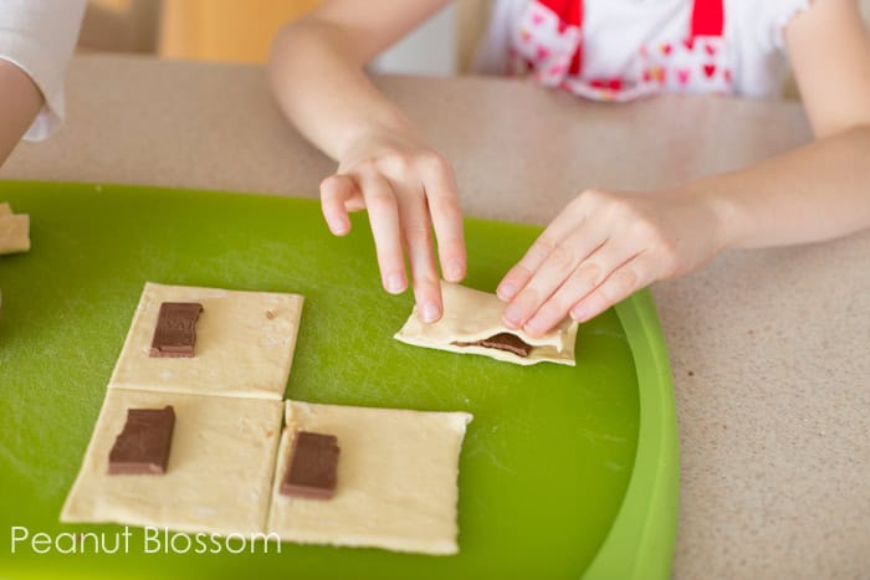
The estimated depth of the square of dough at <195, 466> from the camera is 62.8 cm.
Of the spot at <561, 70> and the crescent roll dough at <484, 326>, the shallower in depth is the crescent roll dough at <484, 326>.
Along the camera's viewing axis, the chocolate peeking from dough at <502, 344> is 69.9 cm out.
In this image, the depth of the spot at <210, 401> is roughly 66.2 cm.
